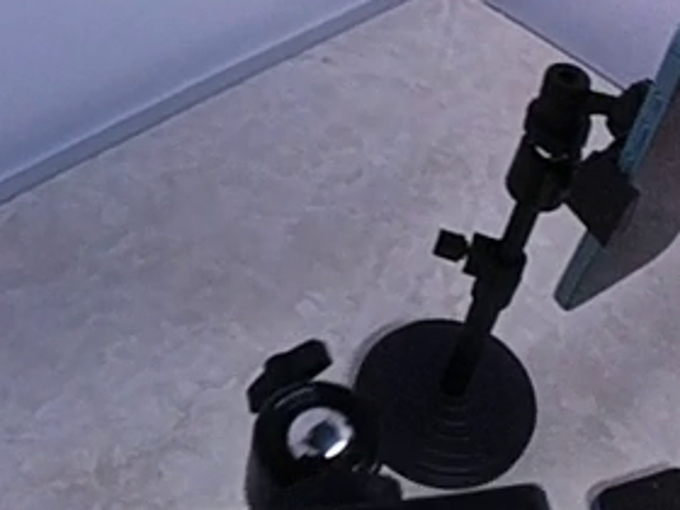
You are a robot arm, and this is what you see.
Q1. how far away is the point at (52, 127) from the camera in this shot
Use cm. No need to be exact. Leave out the unit.
A1. 62

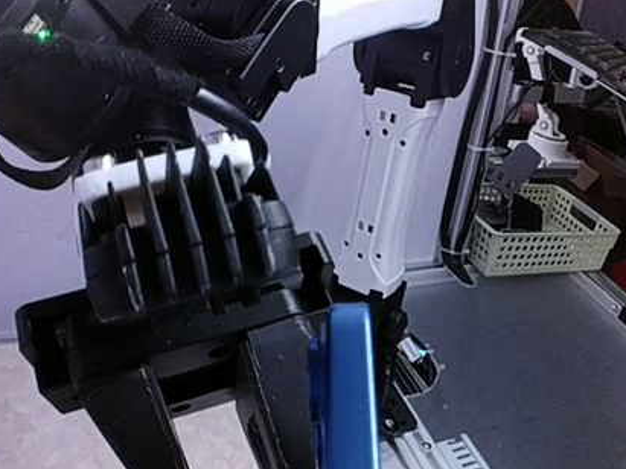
Q2. how far away is the point at (259, 43) from the camera in this shot
Use cm. No need to be exact. Leave out the unit.
A2. 21

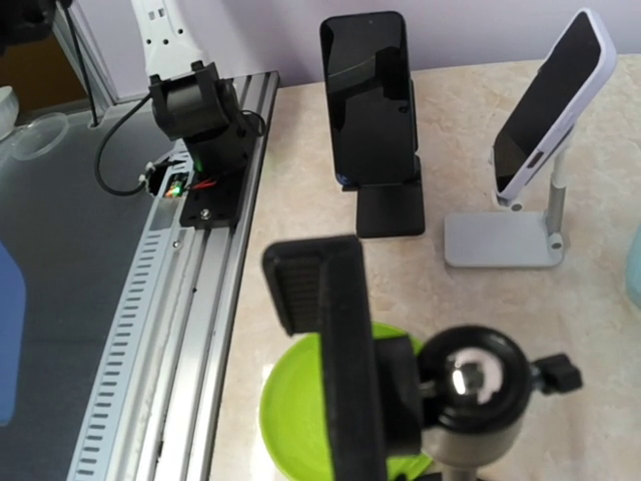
Q3. how far away is the point at (256, 438) from the camera in this shot
Use cm. No need to be exact. Leave out the unit.
A3. 40

